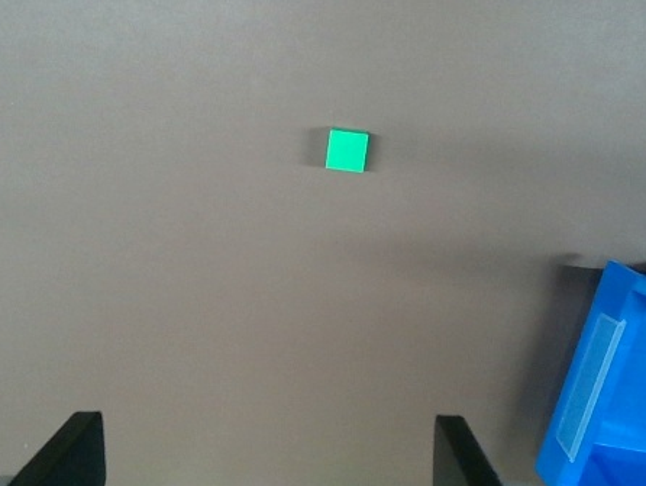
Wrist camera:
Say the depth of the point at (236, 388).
around 629 mm
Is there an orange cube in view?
nope
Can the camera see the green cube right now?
yep
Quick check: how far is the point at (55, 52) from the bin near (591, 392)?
around 611 mm
